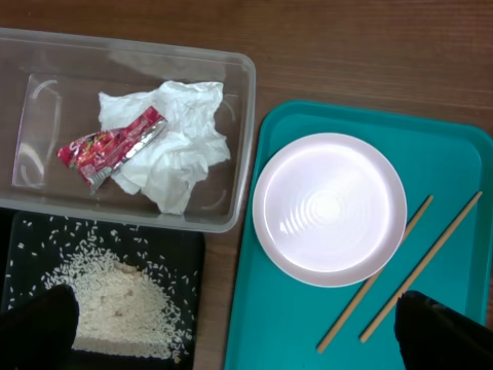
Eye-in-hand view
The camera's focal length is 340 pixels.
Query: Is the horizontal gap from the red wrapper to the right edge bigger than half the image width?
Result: yes
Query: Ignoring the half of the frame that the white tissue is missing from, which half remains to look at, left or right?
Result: left
